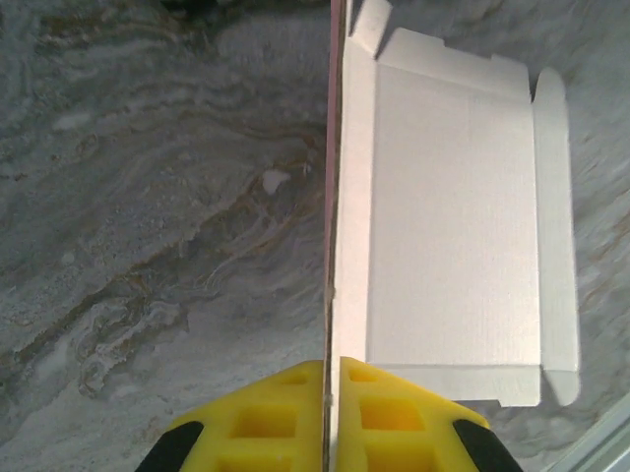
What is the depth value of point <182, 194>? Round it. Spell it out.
thirty-one centimetres
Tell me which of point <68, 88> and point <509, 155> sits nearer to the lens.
point <509, 155>
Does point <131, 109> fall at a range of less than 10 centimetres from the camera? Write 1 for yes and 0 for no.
0
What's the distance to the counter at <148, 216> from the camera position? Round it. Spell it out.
thirty-one centimetres
